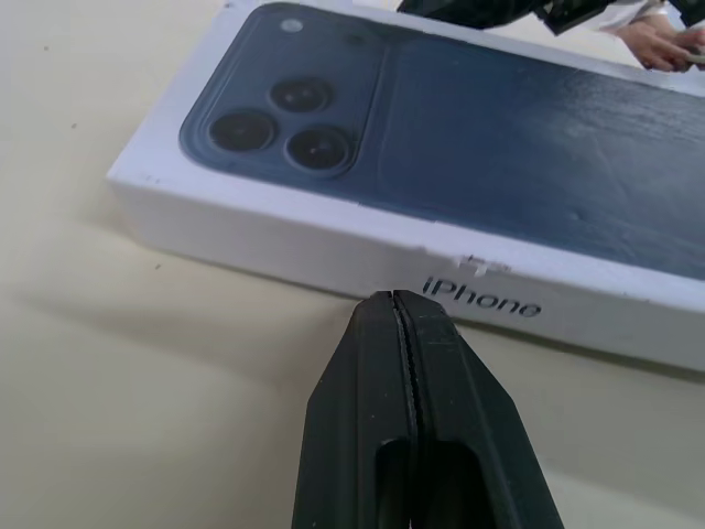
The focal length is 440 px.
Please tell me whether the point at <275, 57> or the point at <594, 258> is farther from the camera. The point at <275, 57>.
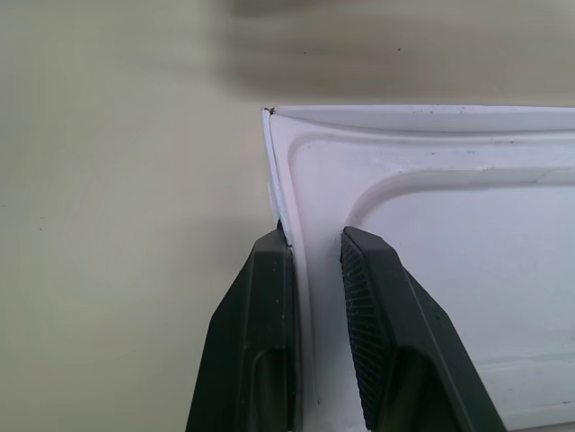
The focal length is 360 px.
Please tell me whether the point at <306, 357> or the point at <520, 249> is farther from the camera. The point at <520, 249>.
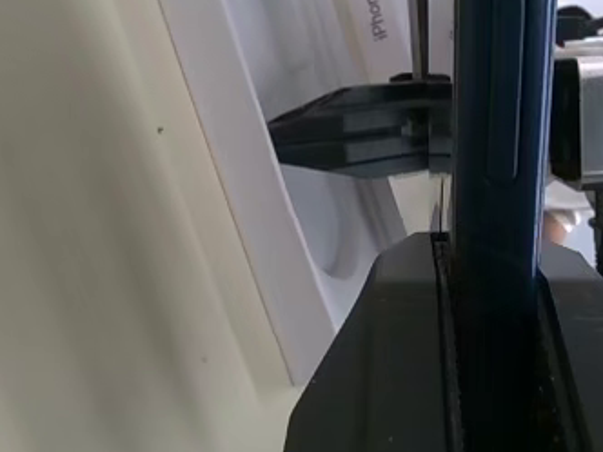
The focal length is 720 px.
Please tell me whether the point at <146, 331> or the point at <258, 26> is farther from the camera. The point at <258, 26>.
